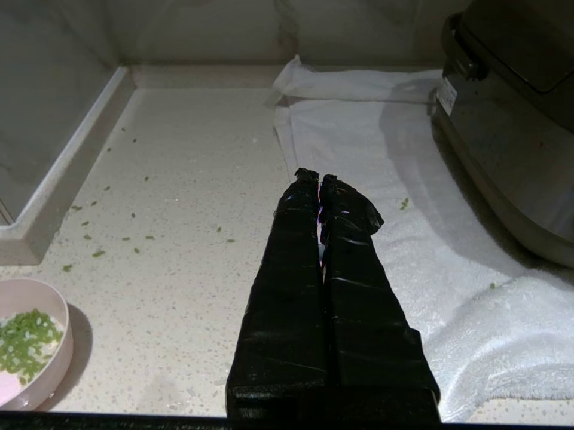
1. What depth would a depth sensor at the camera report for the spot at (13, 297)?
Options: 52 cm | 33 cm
33 cm
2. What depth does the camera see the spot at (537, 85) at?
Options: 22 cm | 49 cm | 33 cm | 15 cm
33 cm
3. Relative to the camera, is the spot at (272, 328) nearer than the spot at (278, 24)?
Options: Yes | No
Yes
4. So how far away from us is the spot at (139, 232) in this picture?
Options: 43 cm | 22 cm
43 cm
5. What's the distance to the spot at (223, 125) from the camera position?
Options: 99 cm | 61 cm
61 cm
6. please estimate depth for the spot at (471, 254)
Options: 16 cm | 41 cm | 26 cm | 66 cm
41 cm
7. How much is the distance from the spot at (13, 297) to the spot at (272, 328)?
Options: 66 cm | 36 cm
36 cm
